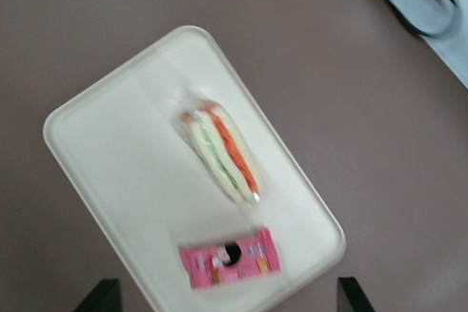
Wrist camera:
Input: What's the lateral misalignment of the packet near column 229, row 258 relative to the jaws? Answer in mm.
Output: For the packet near column 229, row 258: 26 mm left.
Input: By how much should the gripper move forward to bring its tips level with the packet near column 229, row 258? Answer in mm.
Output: About 297 mm, forward only.
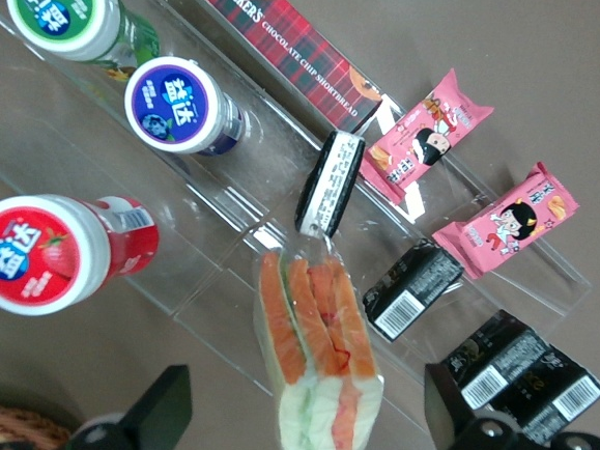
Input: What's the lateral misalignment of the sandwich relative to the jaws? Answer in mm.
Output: For the sandwich: 2 mm right.
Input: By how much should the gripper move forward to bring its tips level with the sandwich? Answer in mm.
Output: About 14 mm, forward only.
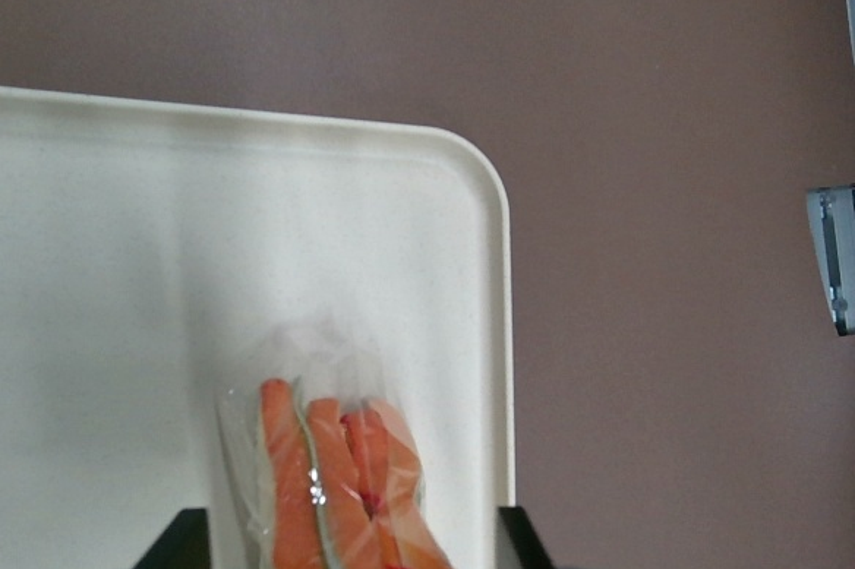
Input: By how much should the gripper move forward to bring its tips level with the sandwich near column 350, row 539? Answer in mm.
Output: About 7 mm, forward only.
